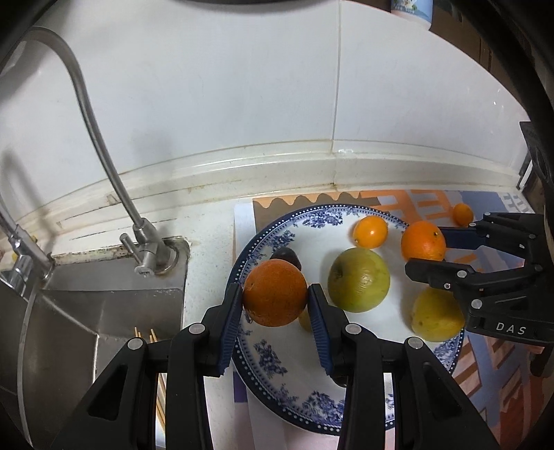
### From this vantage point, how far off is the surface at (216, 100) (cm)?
18.3

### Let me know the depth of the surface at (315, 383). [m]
0.117

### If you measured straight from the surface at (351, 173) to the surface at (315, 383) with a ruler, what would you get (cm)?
24.3

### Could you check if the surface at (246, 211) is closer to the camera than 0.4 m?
yes

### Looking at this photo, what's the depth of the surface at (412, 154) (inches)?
10.1

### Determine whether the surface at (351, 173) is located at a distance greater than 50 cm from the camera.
no

